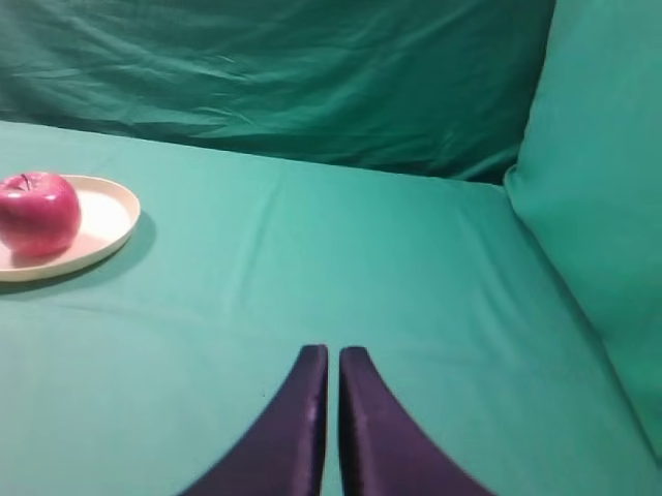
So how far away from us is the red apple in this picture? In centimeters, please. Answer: 45.6
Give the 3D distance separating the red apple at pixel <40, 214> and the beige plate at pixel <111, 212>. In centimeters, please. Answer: 10.7
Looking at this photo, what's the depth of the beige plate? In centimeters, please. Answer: 56.1
